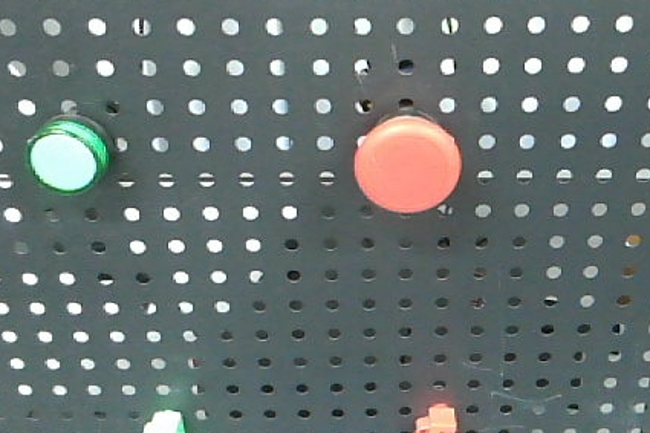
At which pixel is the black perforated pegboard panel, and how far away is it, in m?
(245, 176), 0.298 m
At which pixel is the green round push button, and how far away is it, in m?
(66, 155), 0.280 m
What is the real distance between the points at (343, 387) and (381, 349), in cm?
2.8
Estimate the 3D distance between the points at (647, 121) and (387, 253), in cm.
11.7
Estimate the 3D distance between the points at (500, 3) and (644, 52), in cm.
5.8
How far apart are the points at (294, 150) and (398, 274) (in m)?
0.072
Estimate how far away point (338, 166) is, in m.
0.298
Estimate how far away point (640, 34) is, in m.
0.275
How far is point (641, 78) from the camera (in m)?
0.282
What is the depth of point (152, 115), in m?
0.286
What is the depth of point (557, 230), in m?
0.311
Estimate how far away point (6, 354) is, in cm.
33.9
